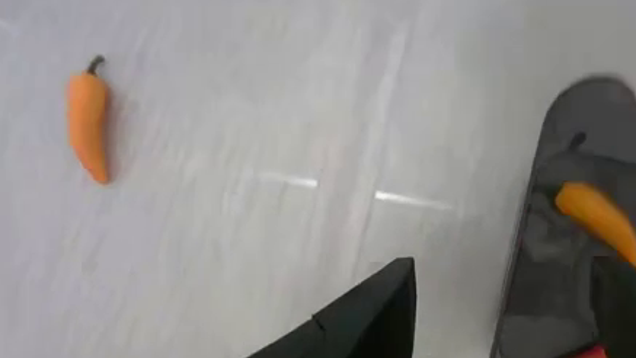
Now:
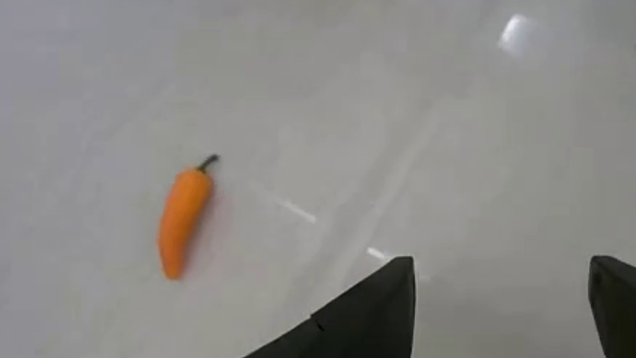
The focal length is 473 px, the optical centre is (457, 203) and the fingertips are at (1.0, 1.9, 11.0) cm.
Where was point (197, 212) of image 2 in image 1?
[103, 118]
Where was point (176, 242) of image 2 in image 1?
[93, 149]
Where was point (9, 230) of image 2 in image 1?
out of view
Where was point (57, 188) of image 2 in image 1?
out of view
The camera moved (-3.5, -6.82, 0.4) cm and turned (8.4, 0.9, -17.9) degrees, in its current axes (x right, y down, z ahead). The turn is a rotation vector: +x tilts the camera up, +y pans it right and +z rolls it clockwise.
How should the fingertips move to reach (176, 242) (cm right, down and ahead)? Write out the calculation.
In image 1: (93, 149)
Lens distortion: small
Without the rotation = (93, 149) rotated by (-8.4, -0.9, 17.9) degrees = (113, 108)
Shift in y = 108 − 242 = -134 px
Pixels from centre = 108 − 203 = -95 px
Depth = (focal length × move down − pixels from centre × move ahead) ÷ shift = (473 × (-6.82) − (-95) × 0.4) ÷ (-134) = (-3225.86 − (-38)) ÷ (-134) = -3187.86 ÷ (-134) = 23.8 cm
Right of the camera ≈ -14.3 cm
Down from the camera ≈ 2.0 cm
Offset = (right, down, depth) − fingertips = (-14.3, 2.0, 23.8) − (1.0, 1.9, 11.0) = (-15.3, 0.1, 12.8) cm
Is that point where the fingertips would close? no
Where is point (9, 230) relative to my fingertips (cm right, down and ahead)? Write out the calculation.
In image 1: out of view, so can't triangulate
Depth by eye ≈ 23.2 cm
Right of the camera ≈ -22.3 cm
Down from the camera ≈ 1.3 cm
Offset = (right, down, depth) − fingertips = (-22.3, 1.3, 23.2) − (1.0, 1.9, 11.0) = (-23.3, -0.6, 12.2) cm
Is that point where the fingertips would close? no
